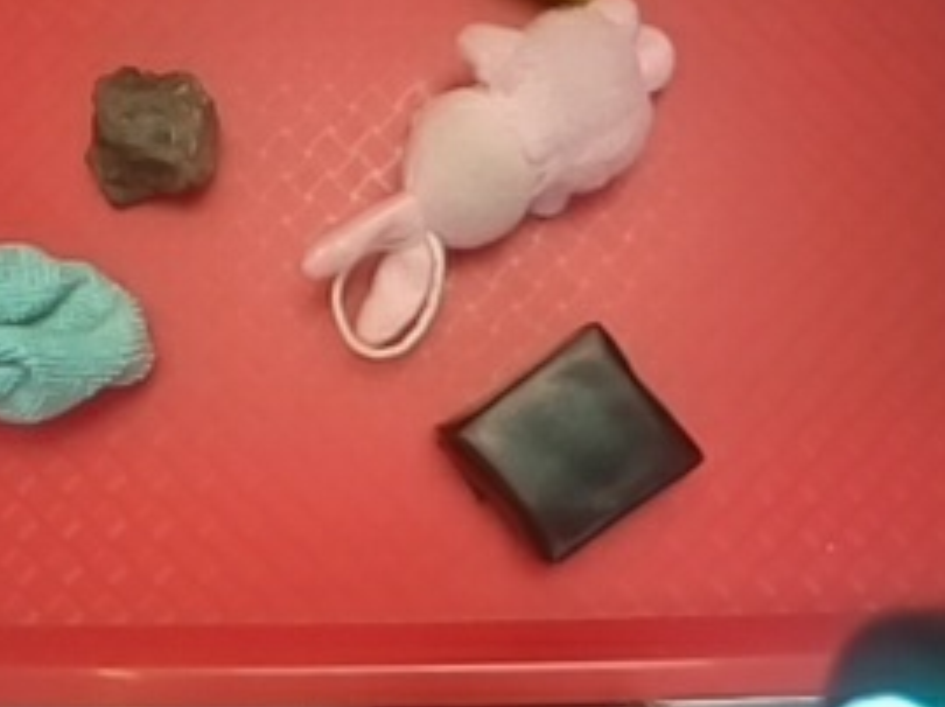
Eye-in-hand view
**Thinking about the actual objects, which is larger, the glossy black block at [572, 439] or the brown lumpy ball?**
The glossy black block

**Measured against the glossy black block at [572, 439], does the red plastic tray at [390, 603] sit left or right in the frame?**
Left

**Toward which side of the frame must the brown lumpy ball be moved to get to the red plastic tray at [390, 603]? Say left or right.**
Right

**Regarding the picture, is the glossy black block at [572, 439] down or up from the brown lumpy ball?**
Down

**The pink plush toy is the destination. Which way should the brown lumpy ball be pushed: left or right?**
Right

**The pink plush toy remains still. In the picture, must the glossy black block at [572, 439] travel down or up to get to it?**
Up

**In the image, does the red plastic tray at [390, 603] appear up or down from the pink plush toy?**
Down

